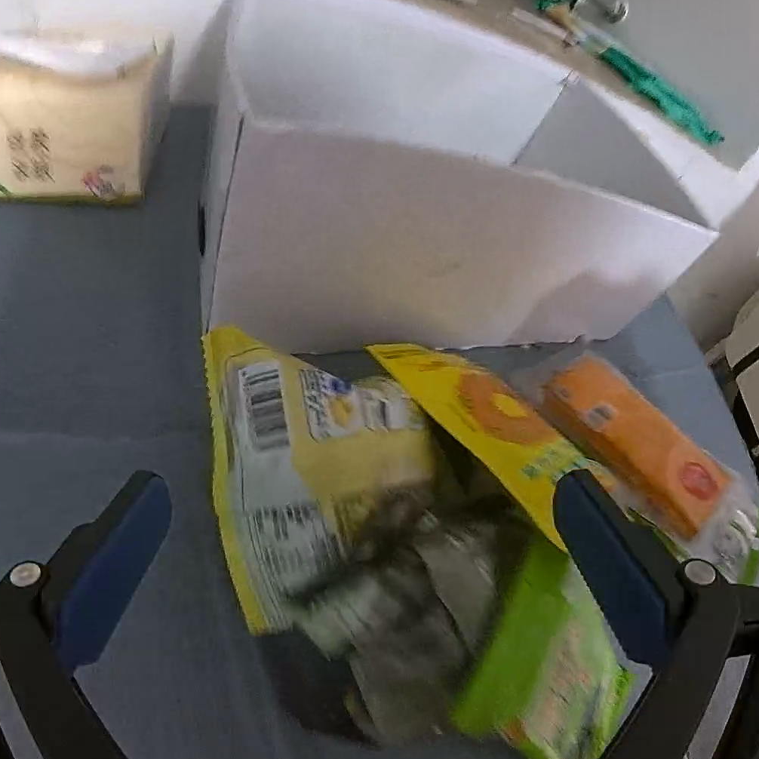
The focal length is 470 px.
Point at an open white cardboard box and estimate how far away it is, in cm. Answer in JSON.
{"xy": [450, 247], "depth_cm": 17.6}
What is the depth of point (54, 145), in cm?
18.3
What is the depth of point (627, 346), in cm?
31.7
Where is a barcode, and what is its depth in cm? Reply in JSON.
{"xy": [265, 408], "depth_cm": 14.1}
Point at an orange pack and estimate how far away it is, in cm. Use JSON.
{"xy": [638, 450], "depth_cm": 21.2}
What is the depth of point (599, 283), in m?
0.228
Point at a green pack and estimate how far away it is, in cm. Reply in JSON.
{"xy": [540, 661], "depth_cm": 10.7}
